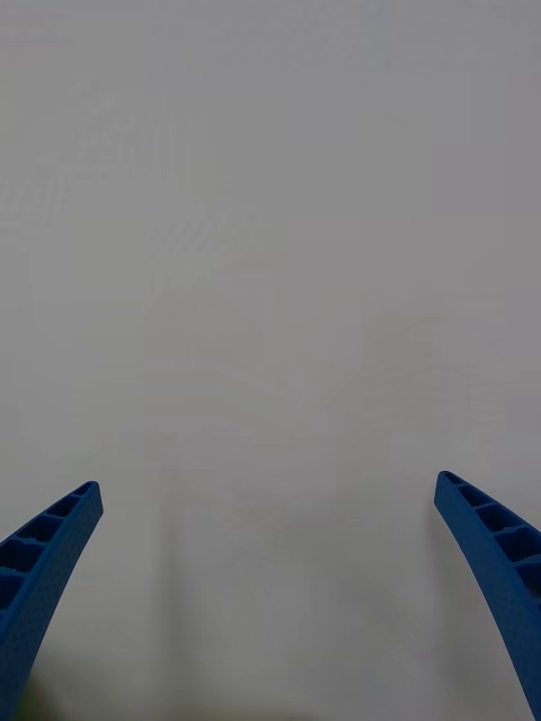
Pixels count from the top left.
### From the camera's viewpoint, is the surface at 35,702 closer in than the surface at 216,567?
nope

### Is it more than 9.4 centimetres from the camera to the surface at 82,667?
yep

### Compare the depth of the surface at 61,676 and the surface at 269,1; which is closer to the camera?
the surface at 269,1

### Depth of the surface at 250,690 from the viewer? Roughly is fine.
21 centimetres

### Can you tell how far the surface at 112,550 is from the camera? Roughly is fine.
21 centimetres

